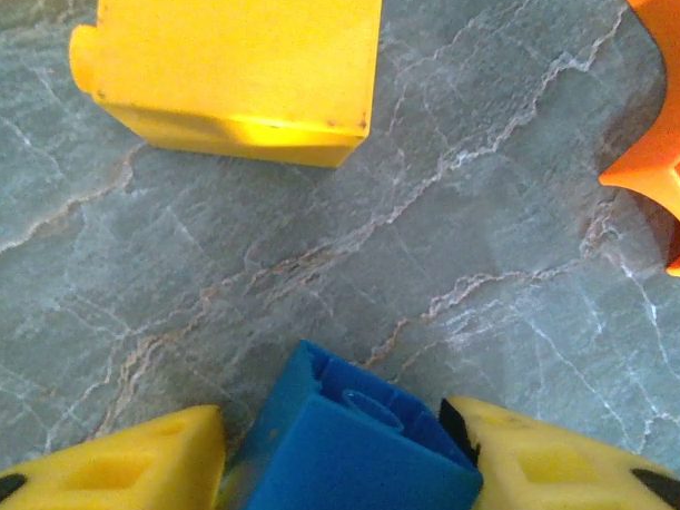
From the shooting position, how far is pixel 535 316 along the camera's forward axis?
0.10 m

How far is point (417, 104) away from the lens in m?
0.10

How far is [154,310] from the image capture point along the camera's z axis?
9.0 cm

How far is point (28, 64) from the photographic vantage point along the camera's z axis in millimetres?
85

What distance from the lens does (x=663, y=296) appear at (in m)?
0.11

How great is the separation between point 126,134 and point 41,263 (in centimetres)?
3.1

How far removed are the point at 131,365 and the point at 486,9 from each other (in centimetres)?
10.9

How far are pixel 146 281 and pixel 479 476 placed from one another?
0.235 feet

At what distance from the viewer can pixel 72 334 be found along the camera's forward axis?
0.288ft

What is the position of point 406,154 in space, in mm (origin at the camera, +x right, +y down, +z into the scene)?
(15, -22, 97)

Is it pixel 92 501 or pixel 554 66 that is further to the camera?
pixel 554 66

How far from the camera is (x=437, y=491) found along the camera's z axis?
0.218 feet

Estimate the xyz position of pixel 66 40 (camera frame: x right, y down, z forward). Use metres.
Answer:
(-0.054, -0.043, 0.085)

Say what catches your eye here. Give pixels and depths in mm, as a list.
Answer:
- small blue lego (364, 466): 64 mm

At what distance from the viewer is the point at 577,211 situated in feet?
0.34

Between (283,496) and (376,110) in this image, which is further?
(376,110)

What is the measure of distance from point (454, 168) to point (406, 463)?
0.205ft

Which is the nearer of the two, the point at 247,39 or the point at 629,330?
the point at 247,39
